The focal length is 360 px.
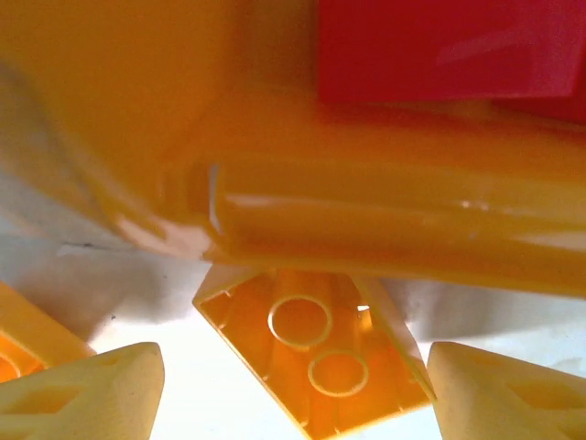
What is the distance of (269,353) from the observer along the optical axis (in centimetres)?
8.5

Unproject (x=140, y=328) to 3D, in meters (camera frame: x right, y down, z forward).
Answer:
(-0.045, 0.031, 0.105)

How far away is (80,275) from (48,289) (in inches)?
0.47

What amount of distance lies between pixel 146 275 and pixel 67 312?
0.097ft

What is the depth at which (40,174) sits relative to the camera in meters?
0.09

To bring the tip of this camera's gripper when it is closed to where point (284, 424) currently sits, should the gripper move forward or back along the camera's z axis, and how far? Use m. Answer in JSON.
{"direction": "forward", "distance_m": 0.024}

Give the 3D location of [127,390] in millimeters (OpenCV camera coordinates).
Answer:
(-35, 35, 75)

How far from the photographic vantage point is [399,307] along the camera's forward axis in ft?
0.32

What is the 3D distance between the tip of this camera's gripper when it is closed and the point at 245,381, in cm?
2.7

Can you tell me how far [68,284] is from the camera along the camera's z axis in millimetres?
101

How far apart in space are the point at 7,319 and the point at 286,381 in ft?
0.21

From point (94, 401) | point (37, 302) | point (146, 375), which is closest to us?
point (94, 401)

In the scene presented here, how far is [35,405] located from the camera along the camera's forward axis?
69 millimetres

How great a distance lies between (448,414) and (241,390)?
0.198 ft

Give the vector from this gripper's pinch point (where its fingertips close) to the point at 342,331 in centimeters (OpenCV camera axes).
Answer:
(1.0, -1.2, -1.4)

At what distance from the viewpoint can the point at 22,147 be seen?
0.277 ft

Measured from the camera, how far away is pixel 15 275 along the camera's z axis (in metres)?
0.10

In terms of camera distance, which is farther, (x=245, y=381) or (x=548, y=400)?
(x=245, y=381)

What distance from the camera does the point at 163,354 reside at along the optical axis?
0.11 meters

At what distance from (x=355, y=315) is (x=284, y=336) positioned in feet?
0.06

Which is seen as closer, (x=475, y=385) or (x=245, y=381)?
(x=475, y=385)

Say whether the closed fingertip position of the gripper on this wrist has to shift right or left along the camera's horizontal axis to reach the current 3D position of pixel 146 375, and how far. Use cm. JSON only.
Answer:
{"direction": "left", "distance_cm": 3.5}

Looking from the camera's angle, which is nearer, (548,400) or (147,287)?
(548,400)

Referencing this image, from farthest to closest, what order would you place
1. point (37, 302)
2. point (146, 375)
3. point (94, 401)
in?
point (37, 302), point (146, 375), point (94, 401)

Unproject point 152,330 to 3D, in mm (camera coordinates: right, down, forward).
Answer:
(-41, 31, 105)

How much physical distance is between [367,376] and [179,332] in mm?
56

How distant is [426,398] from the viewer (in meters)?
0.08
